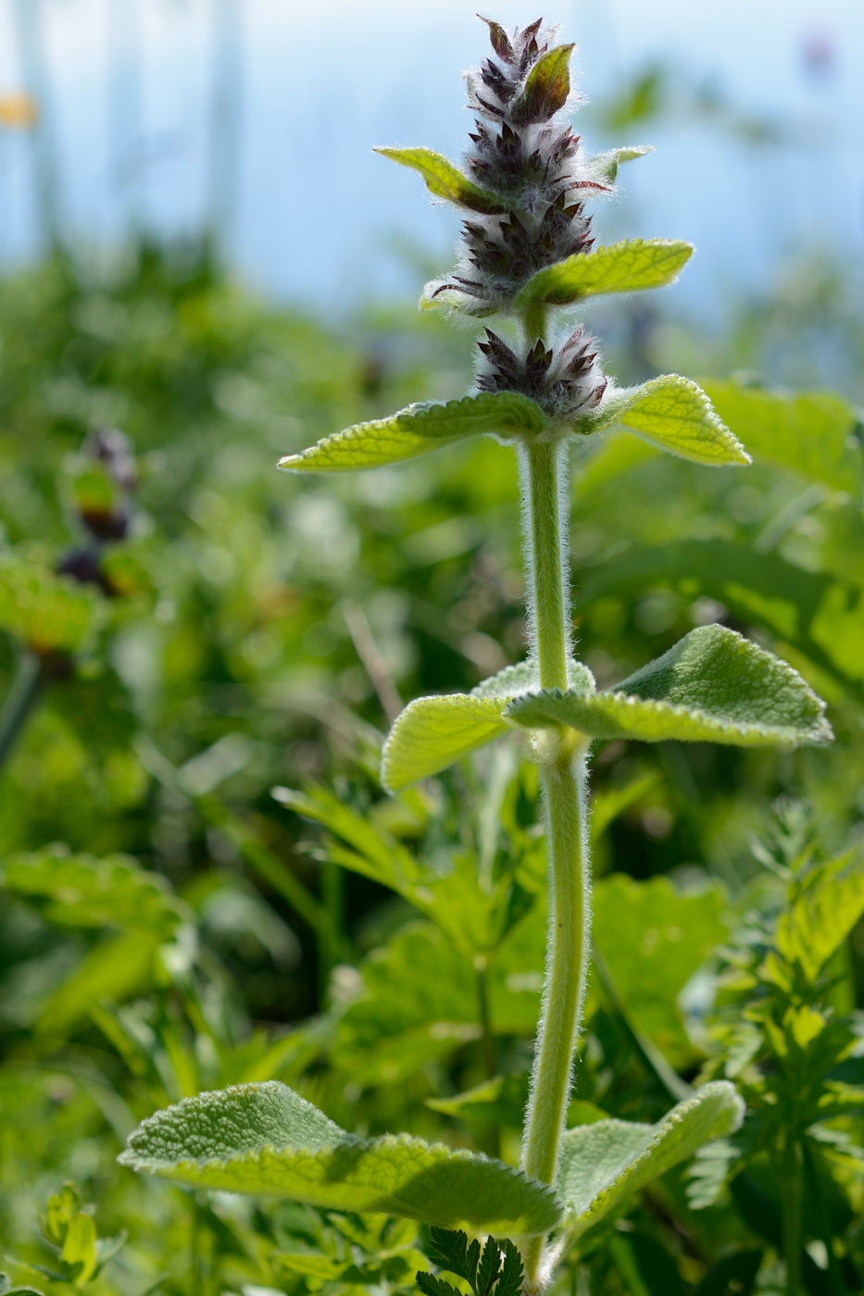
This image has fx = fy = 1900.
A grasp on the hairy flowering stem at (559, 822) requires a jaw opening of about 0.6 centimeters.
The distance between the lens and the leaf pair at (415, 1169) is 28.9 centimeters.
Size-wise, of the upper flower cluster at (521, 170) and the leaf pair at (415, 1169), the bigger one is the leaf pair.
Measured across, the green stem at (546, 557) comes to 0.6 centimeters.
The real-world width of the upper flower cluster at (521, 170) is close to 2.3 centimeters.
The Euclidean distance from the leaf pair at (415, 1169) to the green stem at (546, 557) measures 9.6 centimeters.
